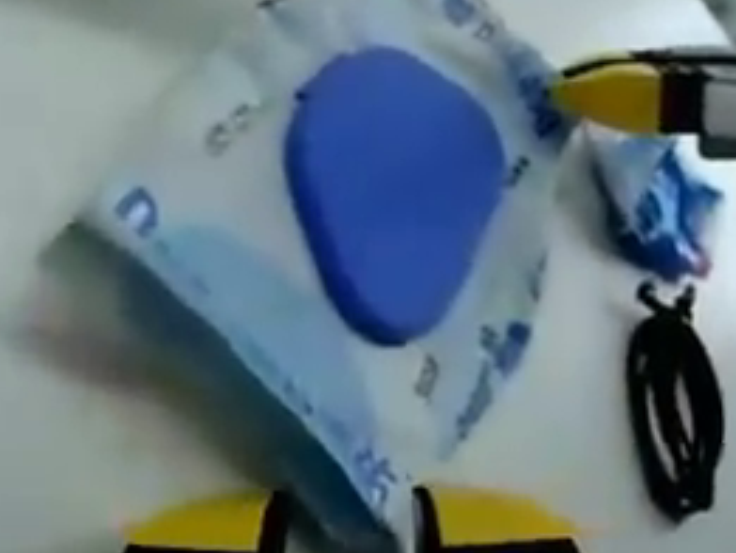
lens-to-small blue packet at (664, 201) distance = 32.0 centimeters.
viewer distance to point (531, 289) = 20.6 centimeters.
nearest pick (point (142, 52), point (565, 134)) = Point (142, 52).
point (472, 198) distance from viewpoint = 19.4 centimeters.
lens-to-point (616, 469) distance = 22.9 centimeters.
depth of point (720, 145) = 22.5 centimeters.
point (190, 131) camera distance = 12.5 centimeters.
